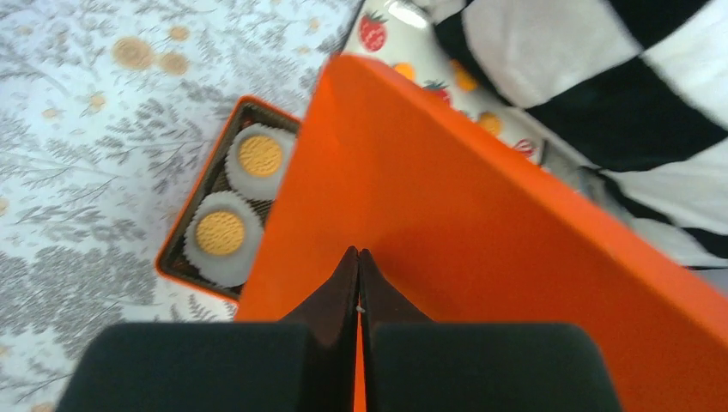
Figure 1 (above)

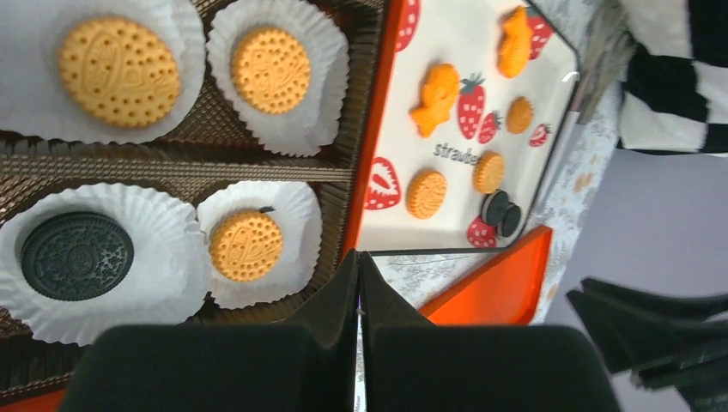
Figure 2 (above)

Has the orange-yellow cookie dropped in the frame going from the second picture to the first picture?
yes
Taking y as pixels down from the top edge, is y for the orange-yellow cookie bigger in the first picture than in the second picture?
yes
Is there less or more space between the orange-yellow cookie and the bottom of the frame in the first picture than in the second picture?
less
